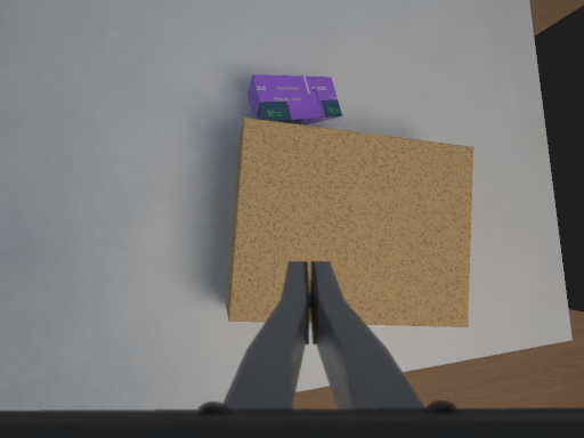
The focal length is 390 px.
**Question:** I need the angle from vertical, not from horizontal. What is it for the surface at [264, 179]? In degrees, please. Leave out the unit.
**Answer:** 90

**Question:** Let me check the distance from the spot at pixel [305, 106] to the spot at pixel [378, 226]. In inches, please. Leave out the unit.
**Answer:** 7

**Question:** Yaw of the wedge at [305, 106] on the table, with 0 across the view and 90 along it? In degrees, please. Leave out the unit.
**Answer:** 17

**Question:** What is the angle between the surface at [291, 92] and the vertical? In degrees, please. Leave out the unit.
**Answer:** 62

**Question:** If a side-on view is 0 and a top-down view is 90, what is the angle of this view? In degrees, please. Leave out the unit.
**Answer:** 78

